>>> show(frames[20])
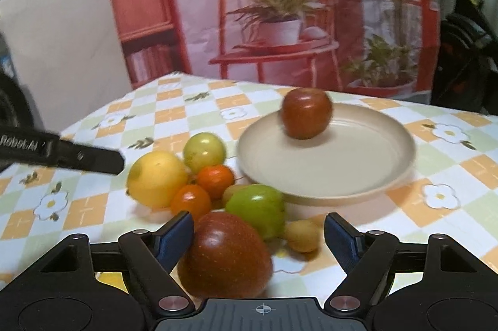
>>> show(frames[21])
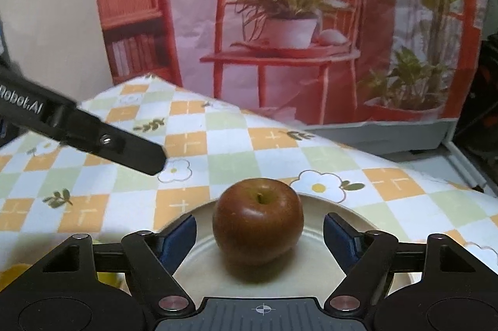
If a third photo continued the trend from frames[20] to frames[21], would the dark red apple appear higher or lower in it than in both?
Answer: lower
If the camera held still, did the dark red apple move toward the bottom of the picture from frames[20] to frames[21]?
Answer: yes
